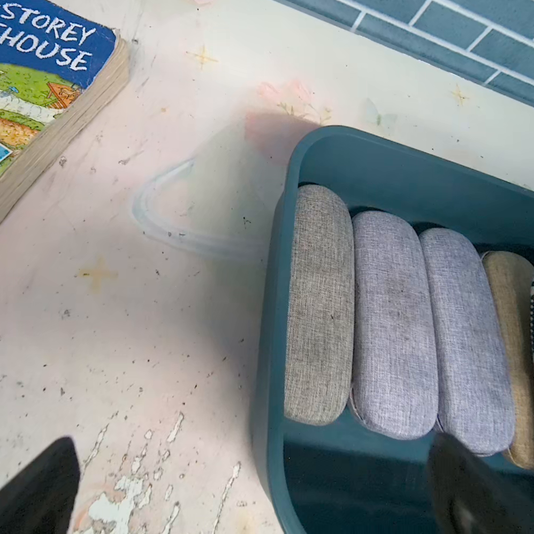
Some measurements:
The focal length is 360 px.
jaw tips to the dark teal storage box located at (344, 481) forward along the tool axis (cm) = 8.0
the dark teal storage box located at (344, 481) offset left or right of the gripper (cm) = right: 6.0
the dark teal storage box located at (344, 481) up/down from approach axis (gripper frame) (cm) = down: 15.8
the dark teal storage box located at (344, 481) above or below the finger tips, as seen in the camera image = below
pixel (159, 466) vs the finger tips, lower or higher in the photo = lower
